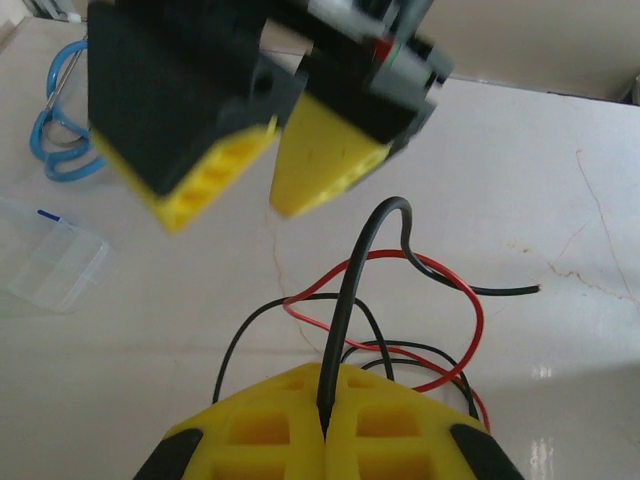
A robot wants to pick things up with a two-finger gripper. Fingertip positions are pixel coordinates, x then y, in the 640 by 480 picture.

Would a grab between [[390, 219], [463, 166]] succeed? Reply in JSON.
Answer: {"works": false, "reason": "finger_hits_object"}

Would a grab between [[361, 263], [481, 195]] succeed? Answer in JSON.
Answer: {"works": true}

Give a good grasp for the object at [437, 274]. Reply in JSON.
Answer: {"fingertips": [[391, 269], [475, 160]]}

